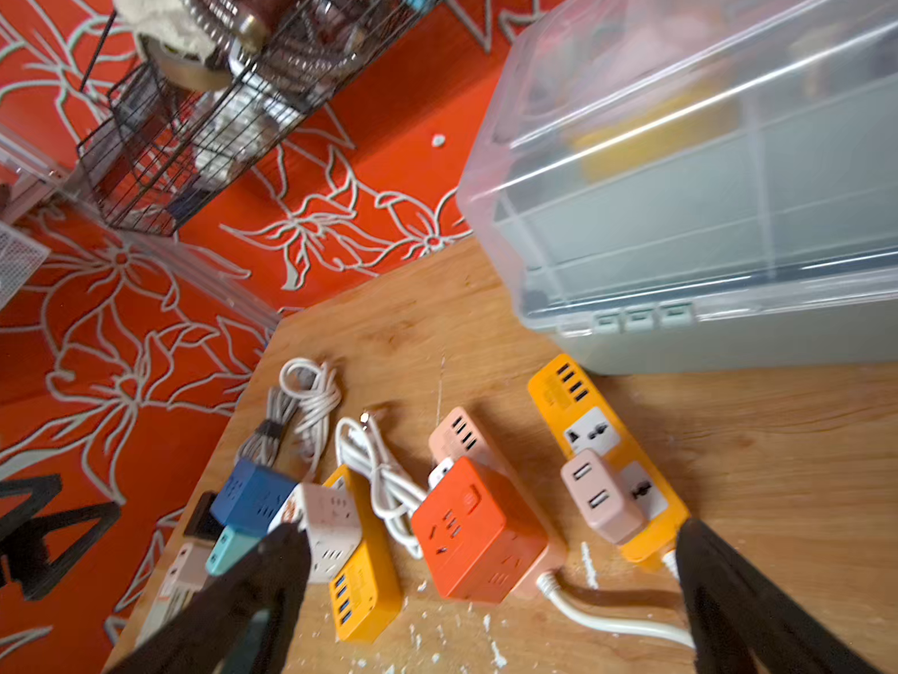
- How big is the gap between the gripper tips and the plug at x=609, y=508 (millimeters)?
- 147 mm
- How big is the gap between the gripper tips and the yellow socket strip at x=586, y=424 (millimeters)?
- 222 mm
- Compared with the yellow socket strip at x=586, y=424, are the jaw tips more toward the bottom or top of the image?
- bottom
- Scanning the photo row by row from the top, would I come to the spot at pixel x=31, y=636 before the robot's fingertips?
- no
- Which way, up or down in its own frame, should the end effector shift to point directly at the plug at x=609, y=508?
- down
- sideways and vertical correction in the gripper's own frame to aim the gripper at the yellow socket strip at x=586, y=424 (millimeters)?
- right 74 mm, down 114 mm
